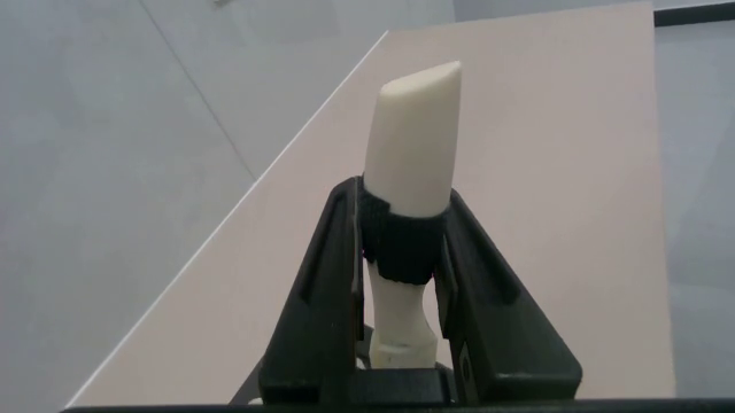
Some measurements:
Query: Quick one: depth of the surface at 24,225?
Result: It's 40.4 cm away.
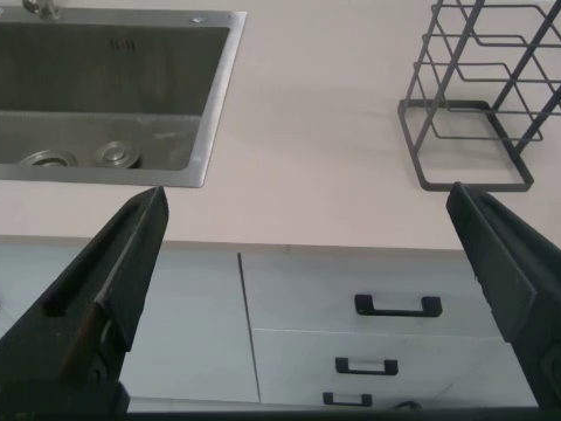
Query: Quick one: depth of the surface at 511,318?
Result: It's 9.4 cm away.
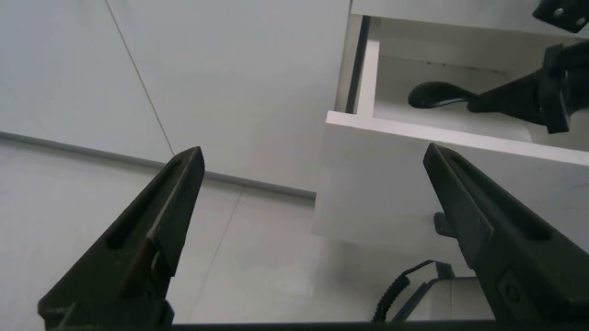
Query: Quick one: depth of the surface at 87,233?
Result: It's 84.9 cm away.
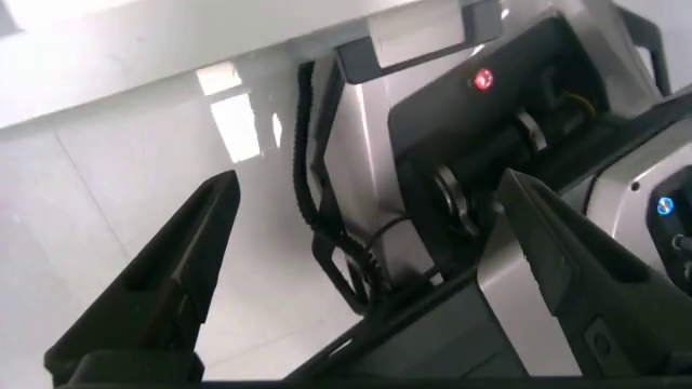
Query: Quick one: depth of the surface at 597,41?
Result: It's 36.4 cm away.
